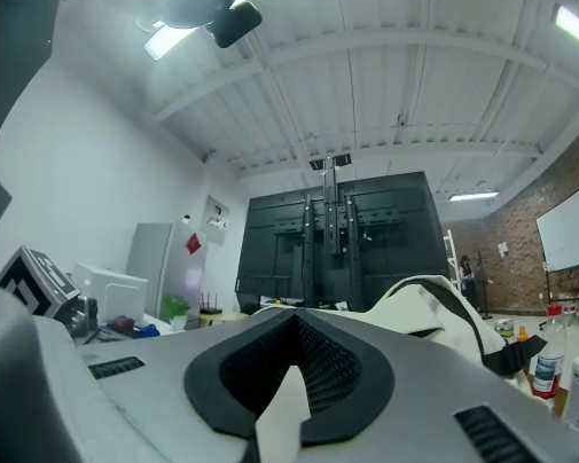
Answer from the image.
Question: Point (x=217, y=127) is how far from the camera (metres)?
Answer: 2.050 m

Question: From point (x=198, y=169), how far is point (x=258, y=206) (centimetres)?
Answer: 168.9 cm

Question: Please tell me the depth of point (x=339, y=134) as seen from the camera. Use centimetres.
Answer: 207.0 cm

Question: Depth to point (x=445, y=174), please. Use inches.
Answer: 98.3 in

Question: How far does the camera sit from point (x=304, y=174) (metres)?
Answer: 2.994 m

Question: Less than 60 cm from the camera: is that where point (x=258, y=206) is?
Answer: No

